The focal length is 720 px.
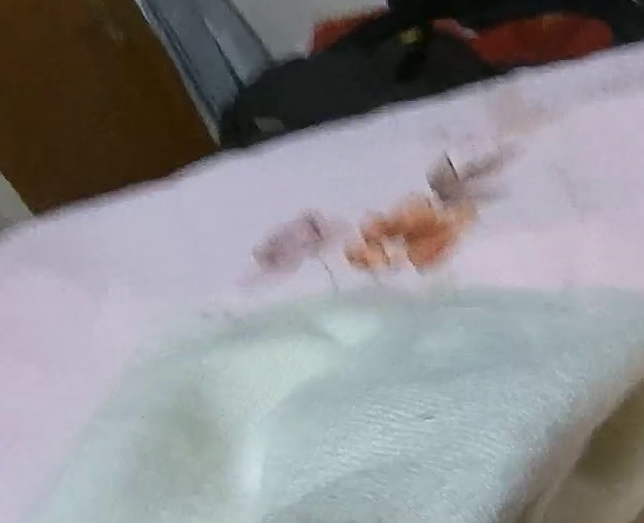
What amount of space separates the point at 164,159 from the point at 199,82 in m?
0.367

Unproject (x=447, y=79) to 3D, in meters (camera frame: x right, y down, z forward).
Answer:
(0.176, -0.265, 1.015)

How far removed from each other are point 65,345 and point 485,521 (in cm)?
35.1

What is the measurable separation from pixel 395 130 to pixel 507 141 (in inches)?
3.58

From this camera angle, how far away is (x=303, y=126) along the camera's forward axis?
1.041 m

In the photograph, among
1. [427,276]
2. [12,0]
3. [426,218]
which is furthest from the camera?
[12,0]

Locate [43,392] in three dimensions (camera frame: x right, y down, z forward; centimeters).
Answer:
(-15.6, 6.9, 38.2)

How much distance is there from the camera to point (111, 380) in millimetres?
355

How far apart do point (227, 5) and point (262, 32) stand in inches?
5.13

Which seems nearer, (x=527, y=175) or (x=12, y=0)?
(x=527, y=175)

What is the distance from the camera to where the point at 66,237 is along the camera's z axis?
0.569 metres

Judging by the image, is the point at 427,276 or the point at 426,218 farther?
the point at 426,218

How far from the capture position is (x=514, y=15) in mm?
1115

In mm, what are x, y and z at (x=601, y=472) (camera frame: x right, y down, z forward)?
(63, 45, 150)

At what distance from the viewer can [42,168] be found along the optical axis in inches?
91.21

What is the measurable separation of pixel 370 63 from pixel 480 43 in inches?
6.72

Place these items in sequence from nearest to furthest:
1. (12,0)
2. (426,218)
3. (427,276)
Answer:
(427,276) → (426,218) → (12,0)

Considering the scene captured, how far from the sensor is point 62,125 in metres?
2.196

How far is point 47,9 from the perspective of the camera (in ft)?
6.432

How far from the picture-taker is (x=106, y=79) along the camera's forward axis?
2056 millimetres

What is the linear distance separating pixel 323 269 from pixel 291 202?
89mm

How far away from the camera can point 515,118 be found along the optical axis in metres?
0.376
